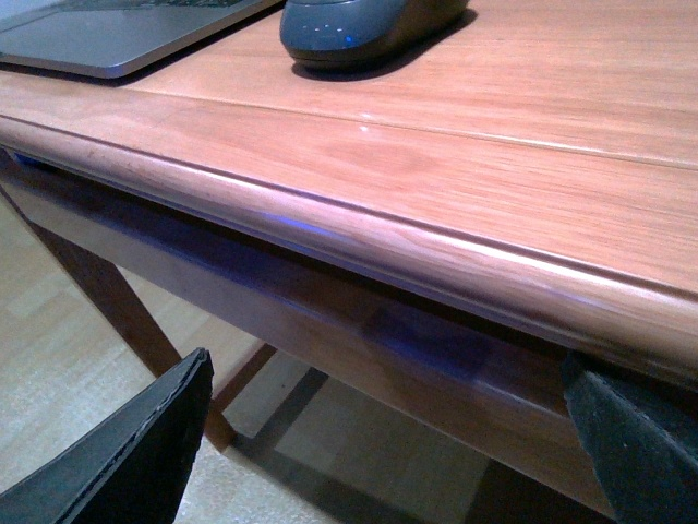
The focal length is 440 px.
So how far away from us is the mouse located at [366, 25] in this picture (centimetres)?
~17.0 centimeters

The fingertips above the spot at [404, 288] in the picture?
no

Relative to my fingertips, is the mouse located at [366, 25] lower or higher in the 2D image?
higher

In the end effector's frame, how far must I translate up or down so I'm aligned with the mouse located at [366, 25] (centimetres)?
6.7 centimeters up

